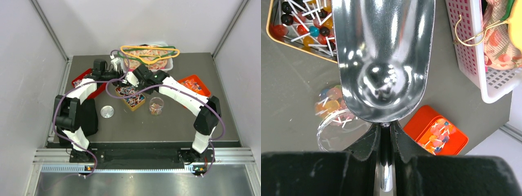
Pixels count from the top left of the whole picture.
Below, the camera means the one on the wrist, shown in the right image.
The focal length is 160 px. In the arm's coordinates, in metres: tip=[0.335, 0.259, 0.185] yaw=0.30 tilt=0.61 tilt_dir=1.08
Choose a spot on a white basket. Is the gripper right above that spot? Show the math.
White basket: at (478, 61)
Going straight down, the gripper lands at: (346, 73)
Gap right in the image ≈ 0.192 m
Gap up in the image ≈ 0.028 m
Image right, in the arm's axes = (cos(yaw), sin(yaw)) = (cos(0.30), sin(0.30)) = (0.955, 0.296)
Image up, in the arm's axes = (-sin(yaw), cos(yaw)) = (-0.296, 0.955)
Move = gap right × image right + gap up × image up = 0.192 × (0.955, 0.296) + 0.028 × (-0.296, 0.955) = (0.175, 0.084) m
New position = tip + move = (0.335, 0.259) + (0.175, 0.084) = (0.510, 0.343) m
Length of the move = √(0.175² + 0.084²) = 0.194 m
Lined up (within 0.02 m)? 0.194 ≥ 0.02, so no
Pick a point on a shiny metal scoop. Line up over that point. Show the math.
Shiny metal scoop: at (383, 61)
Going straight down, the gripper lands at: (346, 73)
Gap right in the image ≈ -0.008 m (as if seen from straight overhead; perspective puts the point's pixel right of the landing spot)
Gap up in the image ≈ 0.058 m
Image right, in the arm's axes = (cos(yaw), sin(yaw)) = (cos(0.30), sin(0.30)) = (0.955, 0.296)
Image up, in the arm's axes = (-sin(yaw), cos(yaw)) = (-0.296, 0.955)
Move = gap right × image right + gap up × image up = -0.008 × (0.955, 0.296) + 0.058 × (-0.296, 0.955) = (-0.025, 0.053) m
New position = tip + move = (0.335, 0.259) + (-0.025, 0.053) = (0.310, 0.312) m
Length of the move = √((-0.025)² + 0.053²) = 0.059 m
Already lined up (within 0.02 m)? 0.059 ≥ 0.02, so no
